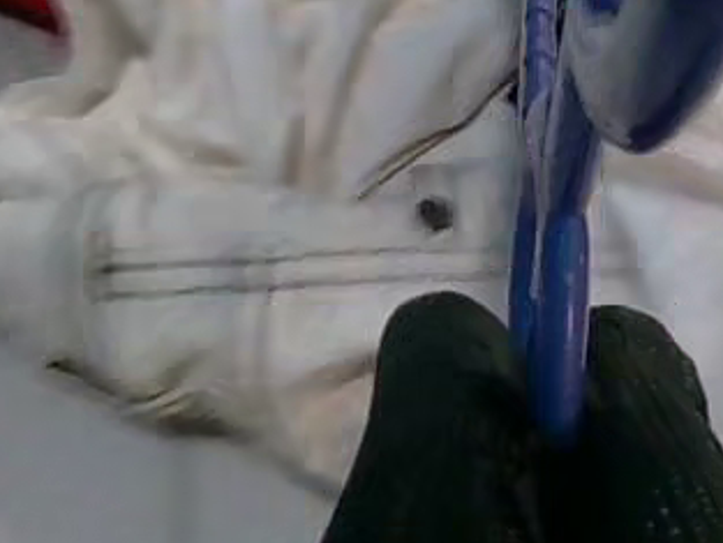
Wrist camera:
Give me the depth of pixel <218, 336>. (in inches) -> 8 inches
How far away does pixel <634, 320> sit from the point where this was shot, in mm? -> 84 millimetres
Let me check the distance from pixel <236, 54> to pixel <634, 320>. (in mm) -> 213 millimetres
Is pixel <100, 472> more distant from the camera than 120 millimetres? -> Yep
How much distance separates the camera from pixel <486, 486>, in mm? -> 64 millimetres
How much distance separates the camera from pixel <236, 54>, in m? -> 0.28 metres
